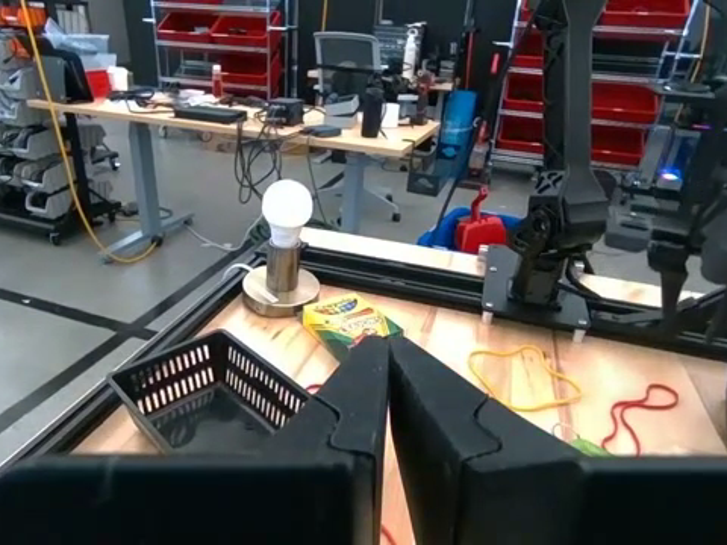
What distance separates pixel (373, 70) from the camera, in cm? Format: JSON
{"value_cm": 261.7}
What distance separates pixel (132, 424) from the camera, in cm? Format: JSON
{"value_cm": 41.5}
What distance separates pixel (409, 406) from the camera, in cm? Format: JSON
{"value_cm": 8.4}
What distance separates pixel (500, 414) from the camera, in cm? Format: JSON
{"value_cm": 6.9}
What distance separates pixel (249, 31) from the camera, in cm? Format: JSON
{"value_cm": 392.4}
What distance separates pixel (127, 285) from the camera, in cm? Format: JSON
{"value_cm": 224.2}
